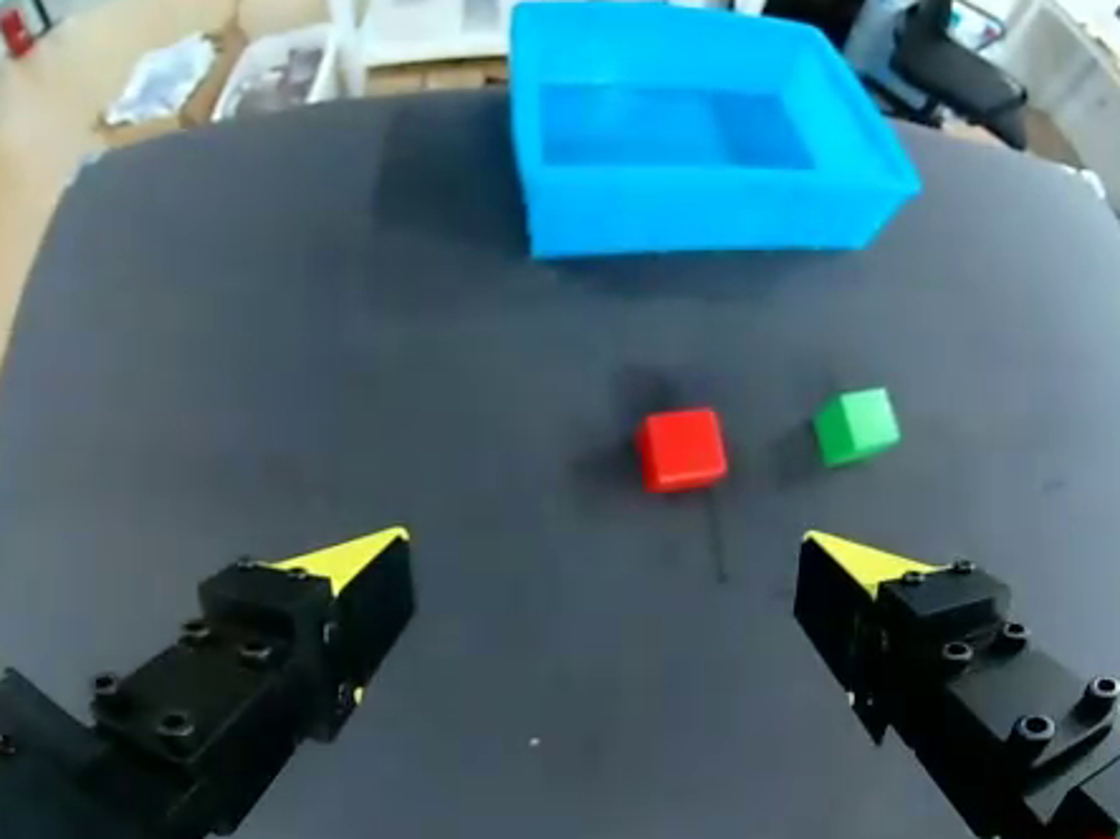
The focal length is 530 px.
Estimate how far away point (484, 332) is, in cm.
26.5
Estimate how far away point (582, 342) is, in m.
0.271
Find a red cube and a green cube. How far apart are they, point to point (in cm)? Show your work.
Red cube: at (678, 448), depth ≈ 22.4 cm
Green cube: at (860, 423), depth ≈ 24.1 cm
Offset across the image ≈ 9.5 cm
Depth offset = 24.1 − 22.4 = 1.7 cm
Distance = √(offset across the image² + depth offset²) = √(9.5² + 1.7²) = 9.7 cm
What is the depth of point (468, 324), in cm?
26.6
